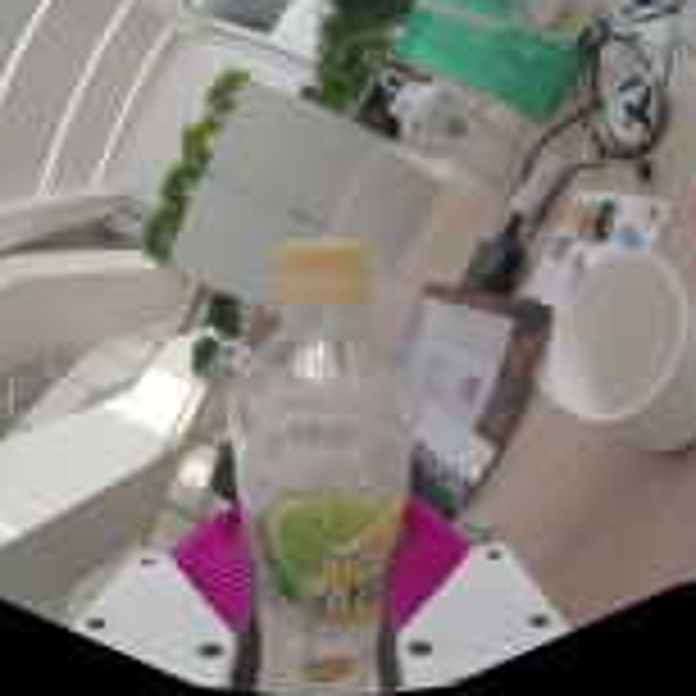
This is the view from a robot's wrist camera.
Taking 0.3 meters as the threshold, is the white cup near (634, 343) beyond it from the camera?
No.

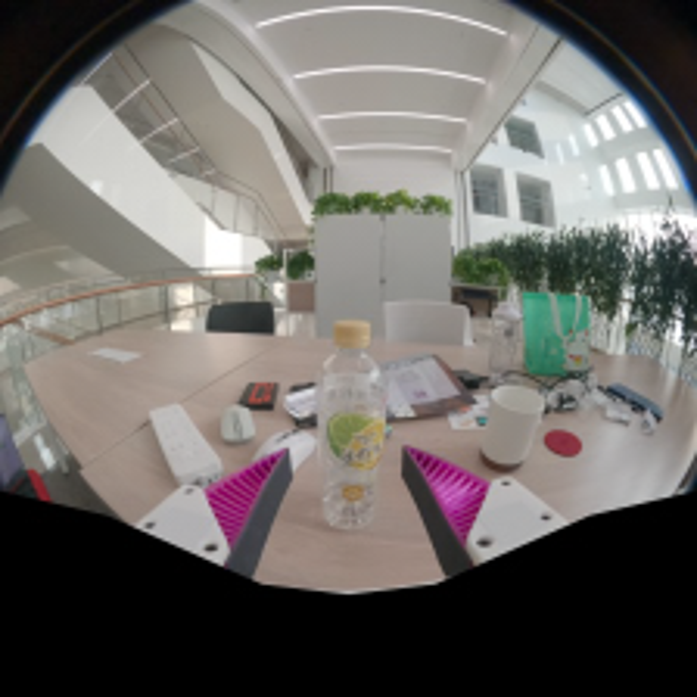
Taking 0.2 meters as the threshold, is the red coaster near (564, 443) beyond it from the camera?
Yes.

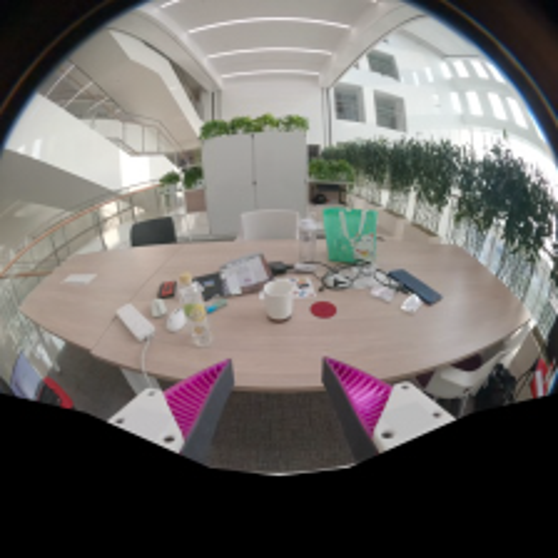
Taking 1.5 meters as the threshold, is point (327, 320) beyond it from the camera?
No.

